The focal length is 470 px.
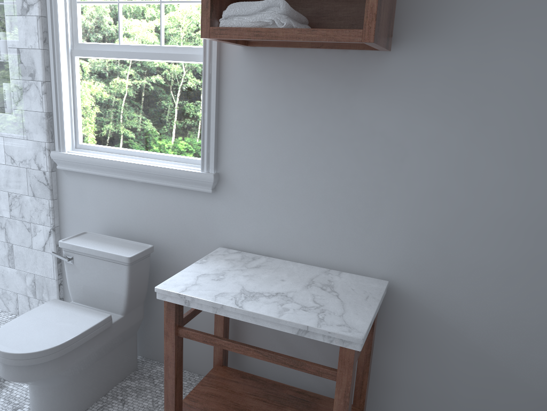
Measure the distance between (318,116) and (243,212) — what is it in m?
0.58

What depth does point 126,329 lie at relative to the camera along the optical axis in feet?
7.84

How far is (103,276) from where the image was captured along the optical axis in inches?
92.1

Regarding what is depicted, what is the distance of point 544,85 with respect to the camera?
169 cm

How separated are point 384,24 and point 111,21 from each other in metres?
13.9

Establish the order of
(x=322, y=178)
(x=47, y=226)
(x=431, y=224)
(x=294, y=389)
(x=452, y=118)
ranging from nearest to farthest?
(x=452, y=118) < (x=431, y=224) < (x=322, y=178) < (x=294, y=389) < (x=47, y=226)

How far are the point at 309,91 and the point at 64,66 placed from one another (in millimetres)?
1351

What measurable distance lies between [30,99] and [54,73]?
3.05 m

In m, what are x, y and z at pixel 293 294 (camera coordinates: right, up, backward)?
(0.08, -0.35, -1.87)

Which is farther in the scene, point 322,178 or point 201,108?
point 201,108

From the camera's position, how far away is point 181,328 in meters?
1.90

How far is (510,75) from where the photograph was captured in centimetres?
172

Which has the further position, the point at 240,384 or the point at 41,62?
the point at 41,62

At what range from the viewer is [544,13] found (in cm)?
164

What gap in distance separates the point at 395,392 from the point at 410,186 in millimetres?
959

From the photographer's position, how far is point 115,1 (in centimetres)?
236

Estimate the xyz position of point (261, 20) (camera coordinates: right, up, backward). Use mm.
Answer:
(-42, 651, -1672)

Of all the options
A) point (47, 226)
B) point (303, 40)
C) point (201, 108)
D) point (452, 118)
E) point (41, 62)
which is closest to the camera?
point (303, 40)

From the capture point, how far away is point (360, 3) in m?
1.85

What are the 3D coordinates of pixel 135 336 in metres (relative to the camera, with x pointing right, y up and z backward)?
(-0.74, -0.70, -2.55)

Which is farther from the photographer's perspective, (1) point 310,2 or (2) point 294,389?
(2) point 294,389

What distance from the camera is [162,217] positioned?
8.05 ft

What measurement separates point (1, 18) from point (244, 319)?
5.20 m
